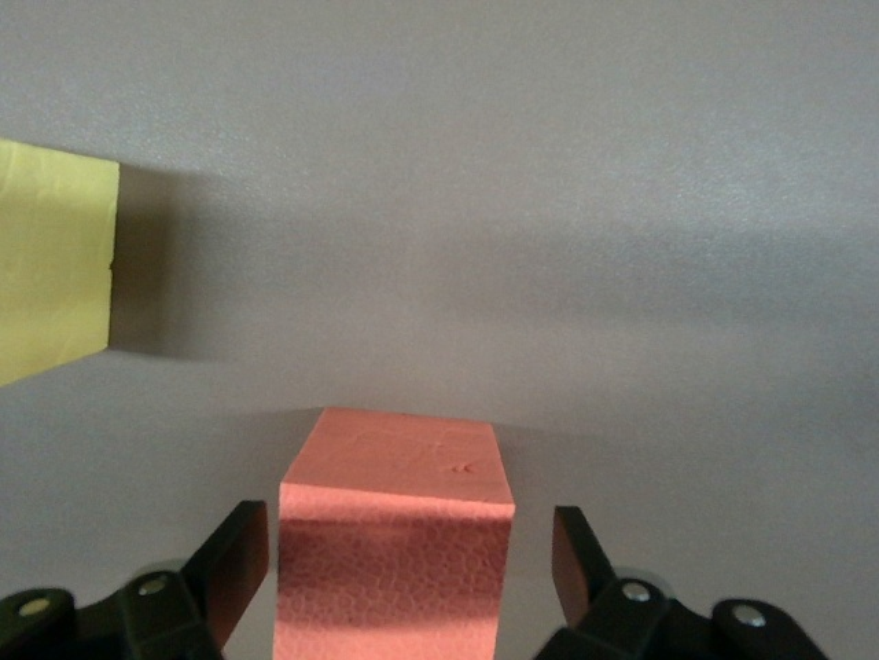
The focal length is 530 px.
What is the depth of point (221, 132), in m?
0.172
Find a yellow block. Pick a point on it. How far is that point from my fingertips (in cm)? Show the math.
Where the fingertips would meet: at (410, 537), depth ≈ 16.4 cm
Yellow block: at (56, 195), depth ≈ 14.8 cm
Forward = object depth − fingertip depth = 14.8 − 16.4 = -1.6 cm
Right of the fingertips ≈ -9.8 cm
Down from the fingertips ≈ -10.1 cm
Distance = √(forward² + right² + down²) = √((-1.6)² + (-9.8)² + (-10.1)²) = 14.2 cm
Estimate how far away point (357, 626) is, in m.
0.138
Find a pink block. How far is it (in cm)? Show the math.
Location: (398, 501)
Opposite edges: (280, 532), (506, 541)
Span in pixels = √((506 − 280)² + (541 − 532)²) = 226 px
Actual span ≈ 5.7 cm
Depth = focal length × actual span / span in pixels = 530 × 5.7 / 226 = 13.4 cm
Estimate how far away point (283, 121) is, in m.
0.171
